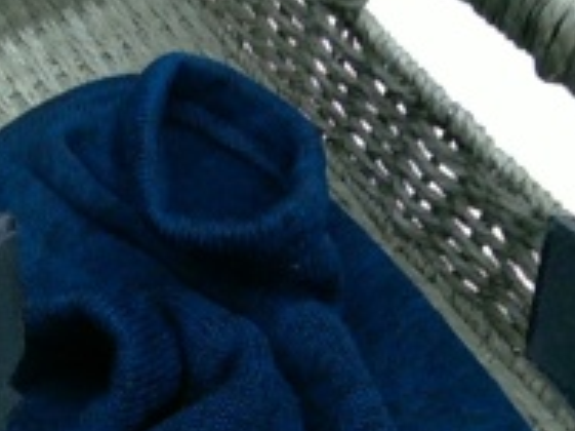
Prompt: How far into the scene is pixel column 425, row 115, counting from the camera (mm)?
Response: 177 mm

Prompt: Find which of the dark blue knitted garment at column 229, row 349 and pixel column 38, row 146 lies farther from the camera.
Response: Pixel column 38, row 146

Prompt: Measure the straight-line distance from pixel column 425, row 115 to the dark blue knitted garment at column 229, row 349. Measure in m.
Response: 0.078 m

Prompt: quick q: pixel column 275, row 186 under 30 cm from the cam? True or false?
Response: True

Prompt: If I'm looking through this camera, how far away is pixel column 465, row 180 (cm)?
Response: 17.8 cm

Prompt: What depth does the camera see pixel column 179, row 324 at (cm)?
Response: 16.9 cm

